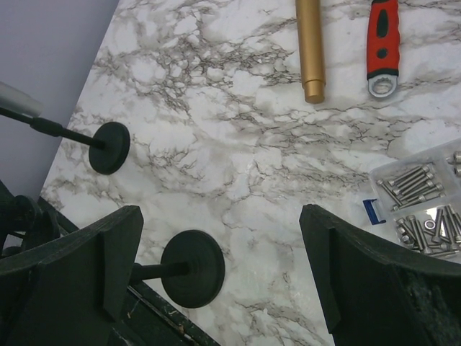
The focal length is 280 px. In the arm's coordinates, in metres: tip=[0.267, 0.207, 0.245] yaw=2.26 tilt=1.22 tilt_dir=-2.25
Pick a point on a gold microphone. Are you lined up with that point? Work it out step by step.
Gold microphone: at (311, 83)
Spot straight below the gripper: (321, 238)
Offset right in the picture ≈ 0.016 m (as if seen from straight overhead; perspective puts the point's pixel left of the landing spot)
Offset up in the picture ≈ 0.191 m
Picture right, in the arm's axes = (cos(yaw), sin(yaw)) = (cos(2.26), sin(2.26)) = (-0.636, 0.772)
Picture up, in the arm's axes = (-sin(yaw), cos(yaw)) = (-0.772, -0.636)
Move = offset right · picture right + offset up · picture up = 0.016 · (-0.636, 0.772) + 0.191 · (-0.772, -0.636) = (-0.158, -0.109) m
Goal = tip + move = (0.267, 0.207) + (-0.158, -0.109) = (0.109, 0.098) m
Distance to move = √((-0.158)² + (-0.109)²) = 0.192 m
Lined up (within 0.02 m)? 0.192 ≥ 0.02, so no
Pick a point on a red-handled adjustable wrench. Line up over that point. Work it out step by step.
Red-handled adjustable wrench: at (383, 40)
Spot straight below the gripper: (321, 238)
Offset right in the picture ≈ 0.105 m
Offset up in the picture ≈ 0.226 m
Picture right, in the arm's axes = (cos(yaw), sin(yaw)) = (cos(2.26), sin(2.26)) = (-0.636, 0.772)
Picture up, in the arm's axes = (-sin(yaw), cos(yaw)) = (-0.772, -0.636)
Move = offset right · picture right + offset up · picture up = 0.105 · (-0.636, 0.772) + 0.226 · (-0.772, -0.636) = (-0.241, -0.063) m
Goal = tip + move = (0.267, 0.207) + (-0.241, -0.063) = (0.026, 0.144) m
Distance to move = √((-0.241)² + (-0.063)²) = 0.249 m
Lined up already (within 0.02 m)? 0.249 ≥ 0.02, so no
